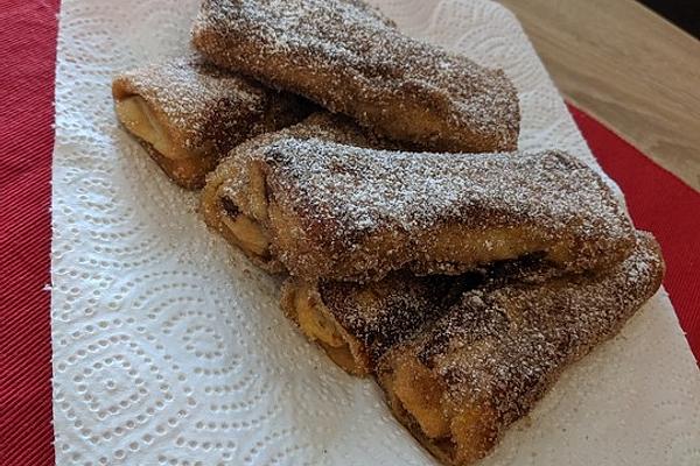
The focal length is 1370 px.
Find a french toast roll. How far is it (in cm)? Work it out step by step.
Pixel: (419, 211)
Edges: (205, 200), (629, 221)
Apparent size = √((629 − 205)² + (221 − 200)²) = 425 px
Real size ≈ 11.0 cm
Depth = focal length × real size / apparent size = 1370 × 11.0 / 425 = 35.5 cm
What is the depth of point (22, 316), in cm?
33.7
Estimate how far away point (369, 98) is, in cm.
38.7
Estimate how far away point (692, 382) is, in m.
0.403
